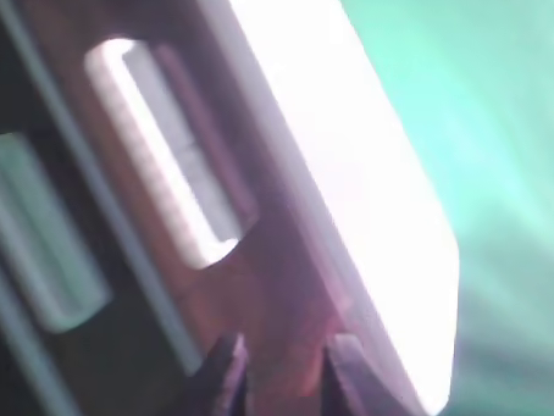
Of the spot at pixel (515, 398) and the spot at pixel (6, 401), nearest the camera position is the spot at pixel (6, 401).
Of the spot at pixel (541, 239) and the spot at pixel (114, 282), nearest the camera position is the spot at pixel (114, 282).
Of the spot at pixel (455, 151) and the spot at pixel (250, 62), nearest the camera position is the spot at pixel (250, 62).
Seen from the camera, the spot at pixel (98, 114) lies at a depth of 11.2 in.
